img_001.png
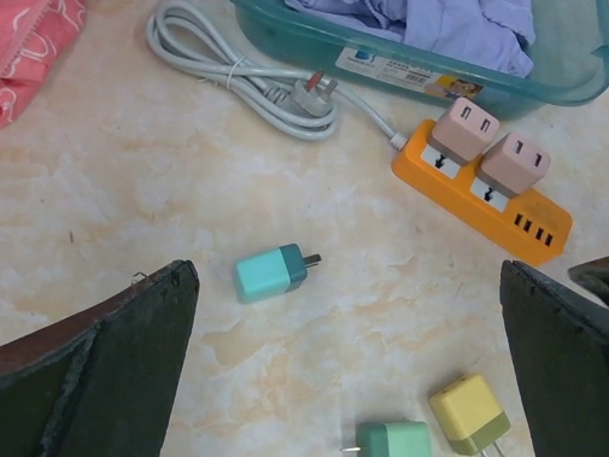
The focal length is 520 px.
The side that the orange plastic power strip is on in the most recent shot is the right.
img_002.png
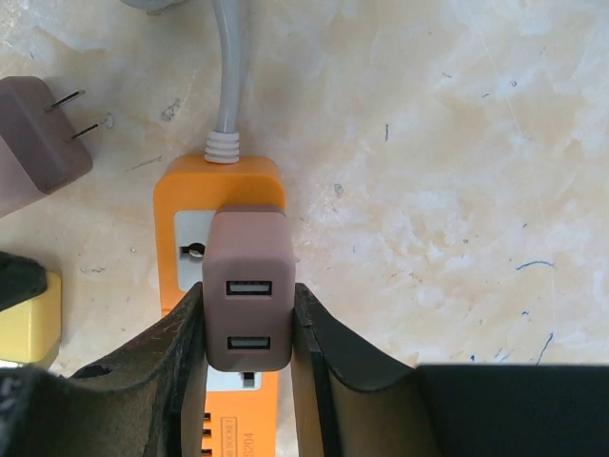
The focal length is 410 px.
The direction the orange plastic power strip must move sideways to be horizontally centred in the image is right.
